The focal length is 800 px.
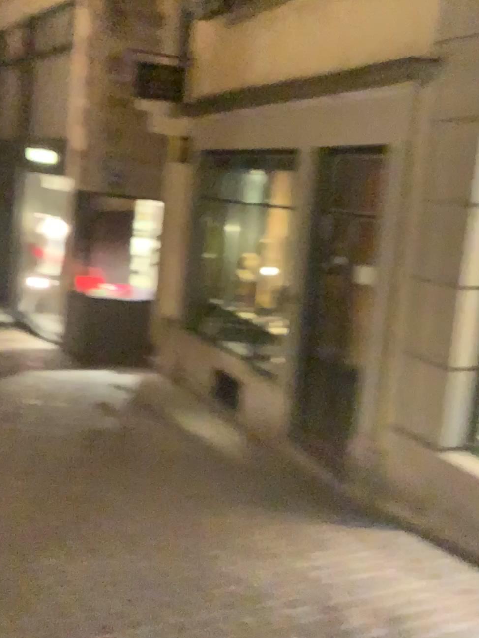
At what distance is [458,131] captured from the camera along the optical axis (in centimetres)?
453

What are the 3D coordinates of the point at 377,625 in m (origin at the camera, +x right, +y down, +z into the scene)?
(0.60, 1.34, 3.55)

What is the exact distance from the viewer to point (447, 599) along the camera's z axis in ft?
12.6

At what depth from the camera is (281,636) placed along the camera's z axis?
11.2 ft

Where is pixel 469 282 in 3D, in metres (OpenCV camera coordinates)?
(1.32, -0.21, 4.53)

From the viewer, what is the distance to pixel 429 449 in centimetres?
473

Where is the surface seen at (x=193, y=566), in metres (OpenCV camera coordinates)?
(-0.23, 1.24, 4.07)

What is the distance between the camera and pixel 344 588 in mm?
3896

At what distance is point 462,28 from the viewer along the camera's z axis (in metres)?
4.47

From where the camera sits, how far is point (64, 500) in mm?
4934

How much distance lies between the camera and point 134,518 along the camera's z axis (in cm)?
469

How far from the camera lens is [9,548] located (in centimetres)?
423
